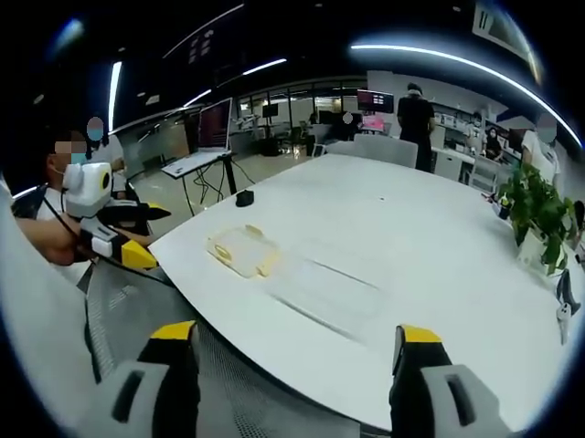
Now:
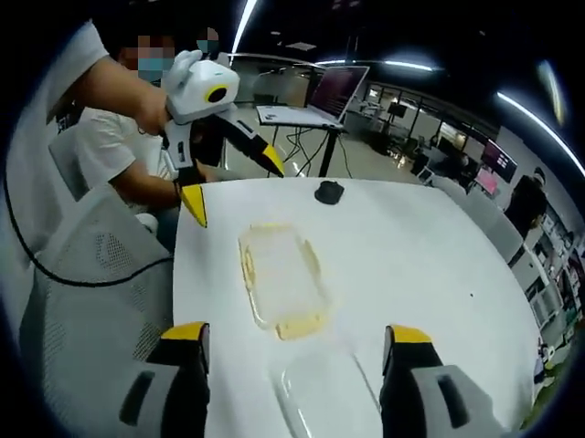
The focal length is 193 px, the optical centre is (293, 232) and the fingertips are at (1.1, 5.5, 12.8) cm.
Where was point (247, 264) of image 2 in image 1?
[221, 253]
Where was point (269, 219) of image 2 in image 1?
[214, 232]
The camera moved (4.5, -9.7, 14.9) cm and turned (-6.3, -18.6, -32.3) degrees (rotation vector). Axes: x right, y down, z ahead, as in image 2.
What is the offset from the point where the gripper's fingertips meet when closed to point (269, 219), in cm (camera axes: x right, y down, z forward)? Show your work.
In image 1: (214, 232)
Lens distortion: too large to triangulate
Estimated depth ≈ 37.3 cm
Right of the camera ≈ -4.8 cm
Down from the camera ≈ -2.5 cm
From the fingertips = (right, down, depth) - fingertips = (-4.8, -2.5, 37.3) - (1.1, 5.5, 12.8) = (-5.9, -8.0, 24.5) cm
Between the fingers? no
